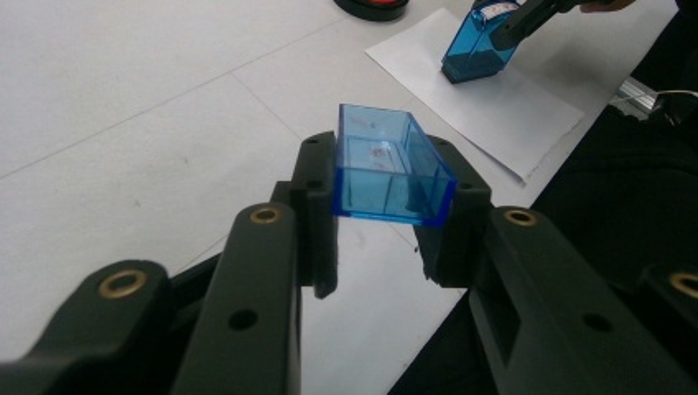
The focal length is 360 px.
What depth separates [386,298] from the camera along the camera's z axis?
0.603 feet

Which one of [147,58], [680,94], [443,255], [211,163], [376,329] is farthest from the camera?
[680,94]

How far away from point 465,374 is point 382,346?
4.8cm

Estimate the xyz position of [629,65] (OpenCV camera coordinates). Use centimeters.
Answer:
(27.5, -13.1, 34.8)

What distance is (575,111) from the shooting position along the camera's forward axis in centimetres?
29.1

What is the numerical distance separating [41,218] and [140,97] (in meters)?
0.08

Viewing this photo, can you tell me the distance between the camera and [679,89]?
31.70 inches

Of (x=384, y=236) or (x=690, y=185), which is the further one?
(x=690, y=185)

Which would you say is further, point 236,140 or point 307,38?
point 307,38

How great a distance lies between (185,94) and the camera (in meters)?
0.22

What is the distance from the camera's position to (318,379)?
0.16 meters

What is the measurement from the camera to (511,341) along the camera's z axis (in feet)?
0.23

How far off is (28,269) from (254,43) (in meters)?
0.19

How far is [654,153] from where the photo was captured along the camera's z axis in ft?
0.92

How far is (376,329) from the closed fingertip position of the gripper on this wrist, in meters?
0.10

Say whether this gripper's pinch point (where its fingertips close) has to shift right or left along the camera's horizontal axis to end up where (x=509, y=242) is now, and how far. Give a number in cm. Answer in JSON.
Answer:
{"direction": "right", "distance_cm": 2.7}

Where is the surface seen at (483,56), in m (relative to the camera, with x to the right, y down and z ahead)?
(0.098, -0.104, 0.262)

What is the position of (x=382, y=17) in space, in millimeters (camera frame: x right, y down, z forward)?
(28, -149, 293)

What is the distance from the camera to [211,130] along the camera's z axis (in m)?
0.21

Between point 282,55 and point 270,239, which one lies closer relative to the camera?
point 270,239

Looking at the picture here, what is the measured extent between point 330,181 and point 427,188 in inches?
0.97

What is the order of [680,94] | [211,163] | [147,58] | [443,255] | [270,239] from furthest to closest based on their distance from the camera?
1. [680,94]
2. [147,58]
3. [211,163]
4. [443,255]
5. [270,239]

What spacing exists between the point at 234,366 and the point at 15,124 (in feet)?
0.72

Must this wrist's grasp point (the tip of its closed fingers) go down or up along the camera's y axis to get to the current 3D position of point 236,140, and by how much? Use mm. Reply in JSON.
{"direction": "up", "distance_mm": 29}

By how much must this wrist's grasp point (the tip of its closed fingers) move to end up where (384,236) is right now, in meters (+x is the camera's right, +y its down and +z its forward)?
(0.015, 0.026, 0.093)

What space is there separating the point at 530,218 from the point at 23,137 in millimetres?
236

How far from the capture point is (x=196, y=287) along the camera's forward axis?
0.251 feet
